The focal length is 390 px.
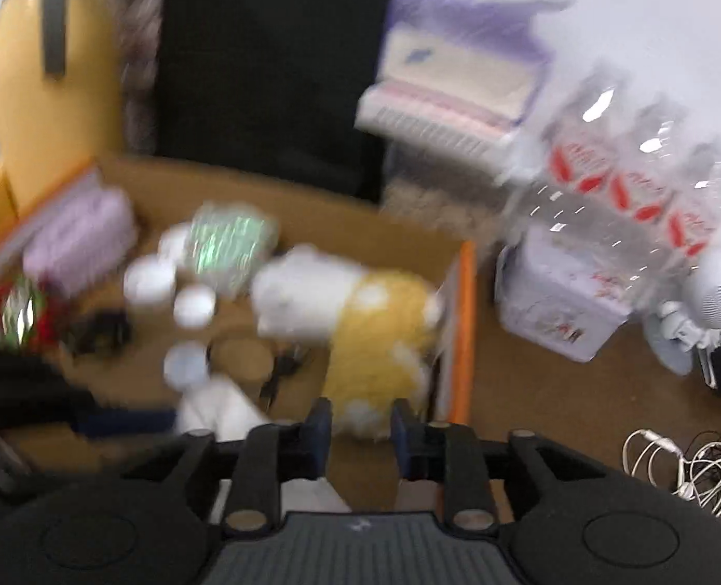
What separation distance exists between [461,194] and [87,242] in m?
0.282

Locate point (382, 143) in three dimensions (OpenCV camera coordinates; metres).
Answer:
(0.017, -0.115, 0.281)

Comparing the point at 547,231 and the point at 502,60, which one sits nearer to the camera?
the point at 502,60

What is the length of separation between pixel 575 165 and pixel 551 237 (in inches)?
2.63

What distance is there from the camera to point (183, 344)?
0.236 m

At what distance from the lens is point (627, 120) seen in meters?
0.256

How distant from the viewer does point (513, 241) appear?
31.7 cm

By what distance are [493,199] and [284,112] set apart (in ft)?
0.605

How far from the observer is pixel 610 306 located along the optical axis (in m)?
0.253

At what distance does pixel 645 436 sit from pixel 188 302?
1.203ft

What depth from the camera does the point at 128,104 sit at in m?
0.346

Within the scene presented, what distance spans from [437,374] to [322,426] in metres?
0.108

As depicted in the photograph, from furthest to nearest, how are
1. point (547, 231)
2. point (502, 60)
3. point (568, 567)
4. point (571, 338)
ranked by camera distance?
point (547, 231), point (571, 338), point (502, 60), point (568, 567)

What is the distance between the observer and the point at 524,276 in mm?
274

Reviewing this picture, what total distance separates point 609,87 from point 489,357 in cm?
25.5

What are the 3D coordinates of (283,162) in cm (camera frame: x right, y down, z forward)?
(-6.8, -11.7, 32.8)

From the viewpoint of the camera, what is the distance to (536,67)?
0.616ft

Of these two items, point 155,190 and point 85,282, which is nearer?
point 85,282

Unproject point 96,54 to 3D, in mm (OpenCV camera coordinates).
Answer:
(-221, -205, 221)

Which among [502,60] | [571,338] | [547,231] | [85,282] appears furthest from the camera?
[547,231]

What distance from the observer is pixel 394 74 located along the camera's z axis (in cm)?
22.0

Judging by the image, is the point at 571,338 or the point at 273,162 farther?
the point at 273,162

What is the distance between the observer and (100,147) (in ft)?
0.909
